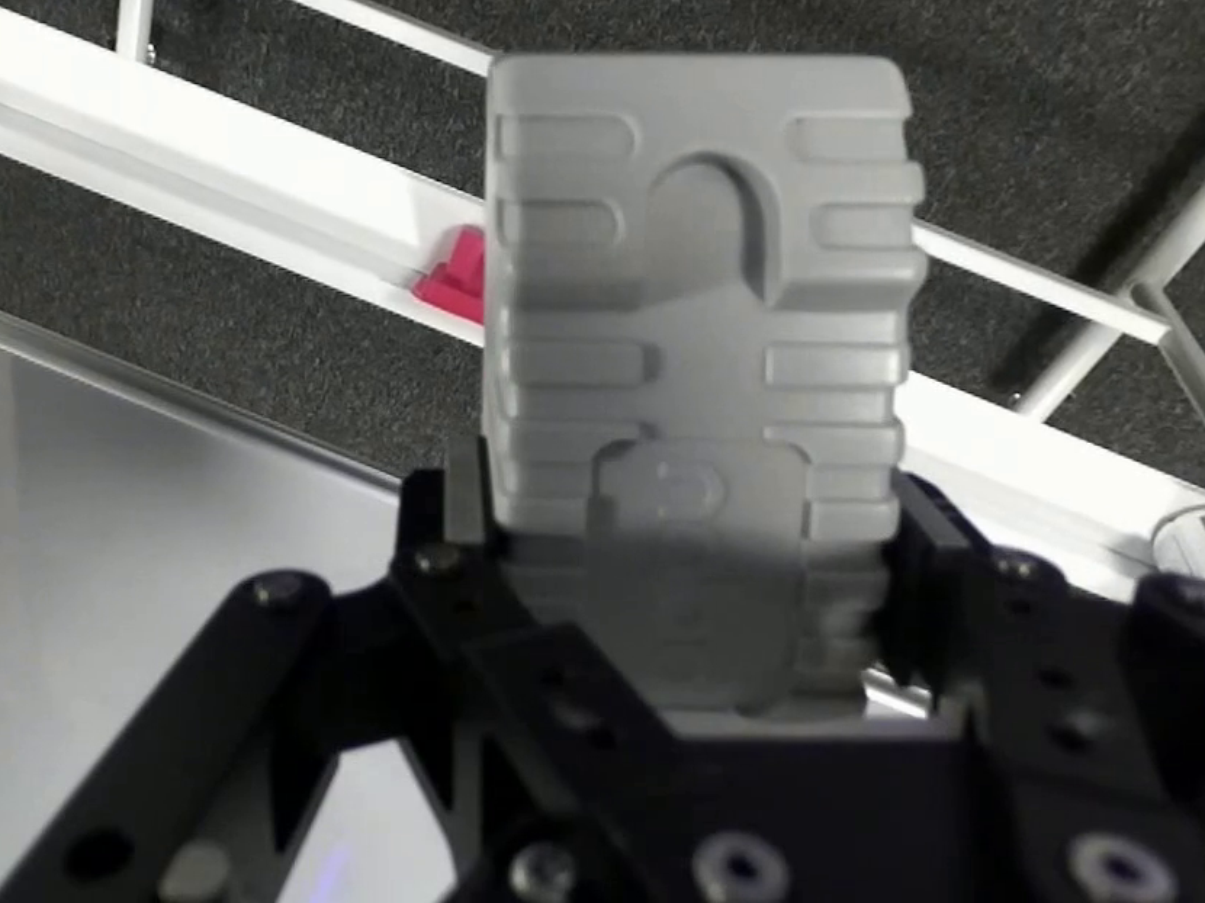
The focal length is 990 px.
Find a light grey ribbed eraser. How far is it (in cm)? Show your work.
Position in the image: (706, 179)
Edges: (484, 376), (898, 384)
Size in the image = sqrt((898 - 484)**2 + (384 - 376)**2) = 414 px
Real size ~ 5.7 cm
Distance = focal length * real size / size in the image = 990 * 5.7 / 414 = 13.6 cm
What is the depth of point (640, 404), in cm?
13.5
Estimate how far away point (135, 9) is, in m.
1.26
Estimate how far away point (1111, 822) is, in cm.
7.5
